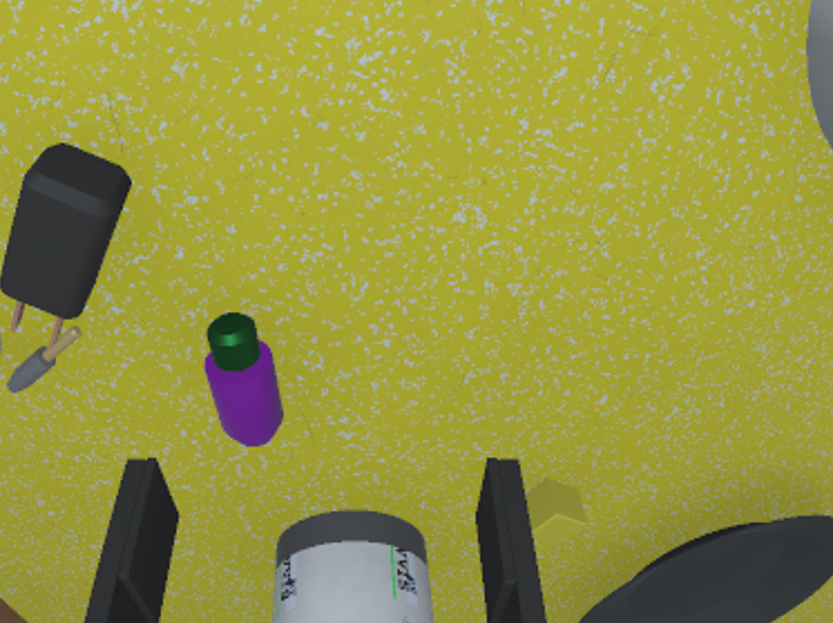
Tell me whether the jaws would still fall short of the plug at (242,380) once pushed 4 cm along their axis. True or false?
True.
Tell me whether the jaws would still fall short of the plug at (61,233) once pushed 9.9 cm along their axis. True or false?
False.
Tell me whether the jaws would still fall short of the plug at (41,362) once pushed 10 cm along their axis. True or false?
False.
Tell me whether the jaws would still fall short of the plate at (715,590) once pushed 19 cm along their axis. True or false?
False.
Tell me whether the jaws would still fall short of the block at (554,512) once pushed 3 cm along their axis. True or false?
True.
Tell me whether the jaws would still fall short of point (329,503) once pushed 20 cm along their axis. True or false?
False.
